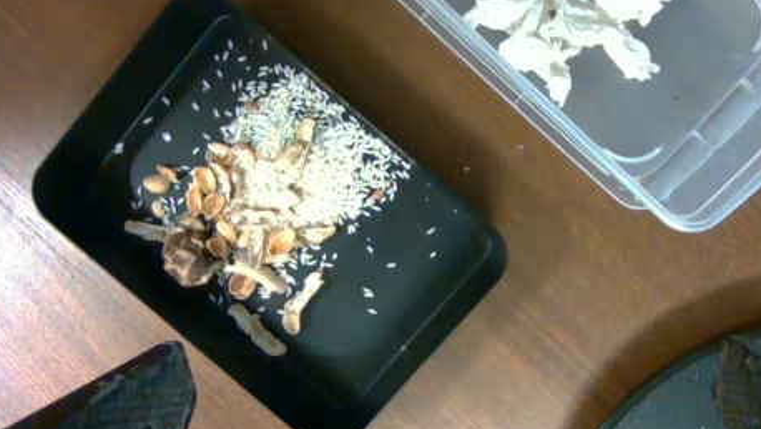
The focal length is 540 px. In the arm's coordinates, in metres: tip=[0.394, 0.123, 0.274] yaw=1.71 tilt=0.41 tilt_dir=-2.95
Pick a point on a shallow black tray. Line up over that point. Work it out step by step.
Shallow black tray: at (359, 351)
Going straight down, the gripper lands at: (466, 211)
Offset right in the image ≈ -0.075 m
Offset up in the image ≈ -0.101 m
Image right, in the arm's axes = (cos(yaw), sin(yaw)) = (cos(1.71), sin(1.71)) = (-0.139, 0.990)
Image up, in the arm's axes = (-sin(yaw), cos(yaw)) = (-0.990, -0.139)
Move = offset right × image right + offset up × image up = -0.075 × (-0.139, 0.990) + (-0.101) × (-0.990, -0.139) = (0.110, -0.060) m
New position = tip + move = (0.394, 0.123) + (0.110, -0.060) = (0.504, 0.063) m
Length of the move = √(0.110² + (-0.060)²) = 0.125 m
Lined up already (within 0.02 m)? 0.125 ≥ 0.02, so no
